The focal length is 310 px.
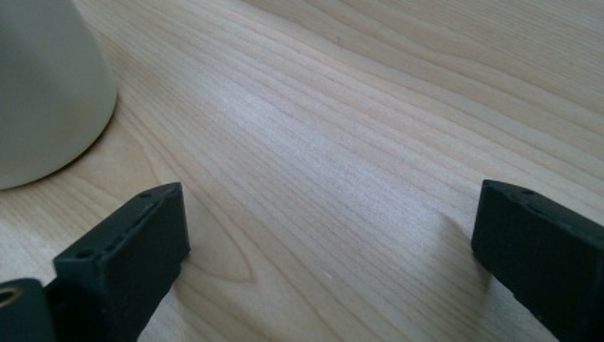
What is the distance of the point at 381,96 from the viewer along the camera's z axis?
5.01 inches

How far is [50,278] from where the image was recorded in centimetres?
9.3

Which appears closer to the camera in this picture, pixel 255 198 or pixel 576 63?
pixel 255 198

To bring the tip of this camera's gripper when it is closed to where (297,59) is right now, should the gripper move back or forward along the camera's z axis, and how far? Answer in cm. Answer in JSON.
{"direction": "forward", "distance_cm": 2.5}

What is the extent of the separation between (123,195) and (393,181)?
0.094 meters

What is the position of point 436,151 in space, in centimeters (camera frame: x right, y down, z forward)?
(5.0, -0.7, 11.5)

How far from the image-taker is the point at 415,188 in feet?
0.355

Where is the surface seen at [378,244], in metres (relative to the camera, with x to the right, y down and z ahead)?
(0.025, 0.024, 0.099)

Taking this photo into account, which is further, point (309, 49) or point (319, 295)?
point (309, 49)

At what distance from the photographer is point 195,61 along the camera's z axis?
13.6cm

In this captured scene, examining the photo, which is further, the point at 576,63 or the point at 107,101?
the point at 576,63

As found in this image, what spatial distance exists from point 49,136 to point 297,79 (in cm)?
9.0

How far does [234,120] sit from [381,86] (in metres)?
0.062

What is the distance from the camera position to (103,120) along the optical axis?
11.4 centimetres

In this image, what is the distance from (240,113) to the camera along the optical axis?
0.123 m

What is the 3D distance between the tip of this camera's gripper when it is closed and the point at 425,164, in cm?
3.7

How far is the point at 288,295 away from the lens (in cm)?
9.2

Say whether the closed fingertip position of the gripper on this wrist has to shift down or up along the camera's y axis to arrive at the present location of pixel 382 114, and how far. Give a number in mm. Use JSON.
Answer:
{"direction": "up", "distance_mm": 29}

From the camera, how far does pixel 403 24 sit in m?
0.148

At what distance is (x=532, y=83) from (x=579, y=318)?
0.110 meters

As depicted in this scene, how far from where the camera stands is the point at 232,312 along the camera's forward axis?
0.294 ft

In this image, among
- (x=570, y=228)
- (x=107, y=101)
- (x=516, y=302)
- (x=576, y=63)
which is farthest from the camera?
(x=576, y=63)

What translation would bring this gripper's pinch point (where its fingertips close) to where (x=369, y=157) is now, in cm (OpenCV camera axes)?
(1.6, -1.1, 0.2)

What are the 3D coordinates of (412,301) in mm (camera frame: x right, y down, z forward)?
(33, 39, 91)

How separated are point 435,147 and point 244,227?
7.6 centimetres

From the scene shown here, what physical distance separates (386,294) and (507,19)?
146 mm

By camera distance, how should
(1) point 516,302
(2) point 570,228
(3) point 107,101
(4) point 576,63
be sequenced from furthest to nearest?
(4) point 576,63, (3) point 107,101, (1) point 516,302, (2) point 570,228
